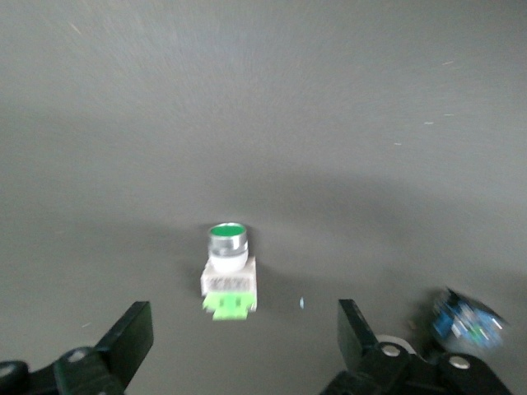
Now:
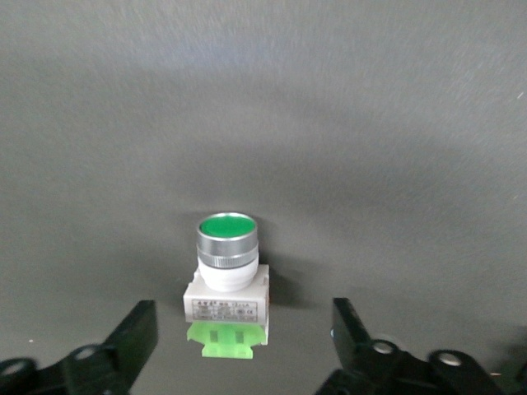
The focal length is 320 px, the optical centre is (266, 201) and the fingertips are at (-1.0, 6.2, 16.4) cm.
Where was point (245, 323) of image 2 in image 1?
[241, 292]
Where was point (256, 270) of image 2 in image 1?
[246, 259]
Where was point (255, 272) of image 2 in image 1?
[246, 260]
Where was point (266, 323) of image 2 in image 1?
[255, 292]
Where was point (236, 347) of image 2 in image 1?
[236, 310]
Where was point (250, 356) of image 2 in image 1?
[245, 317]
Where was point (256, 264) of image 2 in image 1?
[246, 255]
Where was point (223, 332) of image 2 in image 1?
[227, 300]
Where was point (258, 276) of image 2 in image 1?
[248, 264]
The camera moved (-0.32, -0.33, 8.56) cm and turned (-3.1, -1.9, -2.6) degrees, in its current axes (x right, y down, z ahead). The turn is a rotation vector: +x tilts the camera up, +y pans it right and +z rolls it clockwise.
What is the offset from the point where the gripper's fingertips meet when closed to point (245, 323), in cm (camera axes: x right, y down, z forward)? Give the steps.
Match in image 1: (241, 292)
Lens distortion: small
Without the rotation = (241, 292) rotated by (3.1, 1.9, 2.6) degrees = (248, 272)
Parallax in y = 272 - 323 = -51 px
Pixels from centre = 272 - 201 = 71 px
Depth = (focal length · move down - pixels from centre · move ahead) / parallax = (320 · (-0.33) - 71 · 8.56) / (-51) = (-105.6 - 607.76) / (-51) = -713.36 / (-51) = 14.0 cm
Right of the camera = (x - centre x) · depth / focal length = (245 - 266) · 14.0 / 320 = -0.9 cm
Down from the camera = (y - centre y) · depth / focal length = (323 - 201) · 14.0 / 320 = 5.3 cm
Offset = (right, down, depth) - fingertips = (-0.9, 5.3, 14.0) - (-1.0, 6.2, 16.4) = (0.1, -0.9, -2.4) cm
If I closed now, would that point be between the fingertips? maybe
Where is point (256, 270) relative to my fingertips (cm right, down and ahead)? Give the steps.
Match in image 1: (246, 259)
Lens distortion: small
Without the rotation = (246, 259) rotated by (3.1, 1.9, 2.6) degrees = (255, 240)
Parallax in y = 240 - 270 = -30 px
Pixels from centre = 240 - 201 = 39 px
Depth = (focal length · move down - pixels from centre · move ahead) / parallax = (320 · (-0.33) - 39 · 8.56) / (-30) = (-105.6 - 333.84) / (-30) = -439.44 / (-30) = 14.6 cm
Right of the camera = (x - centre x) · depth / focal length = (256 - 266) · 14.6 / 320 = -0.5 cm
Down from the camera = (y - centre y) · depth / focal length = (270 - 201) · 14.6 / 320 = 3.1 cm
Offset = (right, down, depth) - fingertips = (-0.5, 3.1, 14.6) - (-1.0, 6.2, 16.4) = (0.5, -3.1, -1.8) cm
If I closed now, would that point be between the fingertips? no
